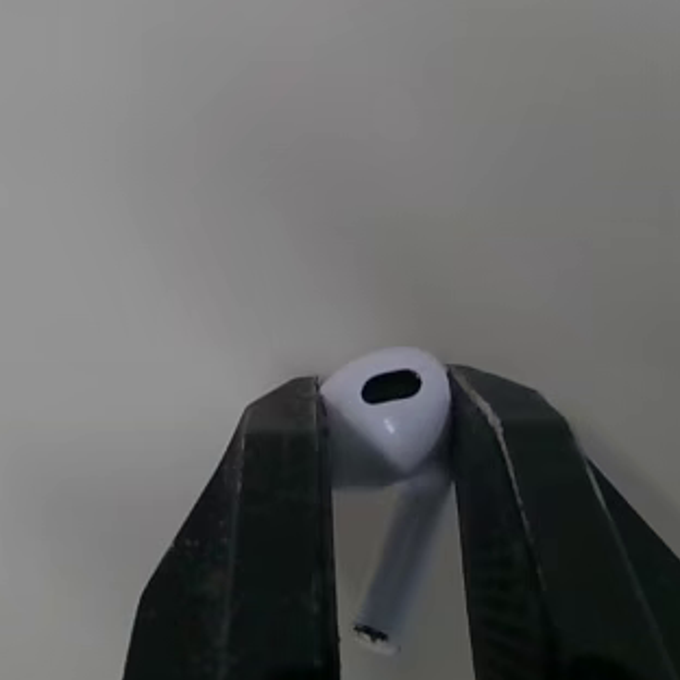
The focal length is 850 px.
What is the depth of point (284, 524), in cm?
6.9
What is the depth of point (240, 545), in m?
0.068
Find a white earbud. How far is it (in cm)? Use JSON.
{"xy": [389, 399], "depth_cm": 9.4}
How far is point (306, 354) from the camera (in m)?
0.109
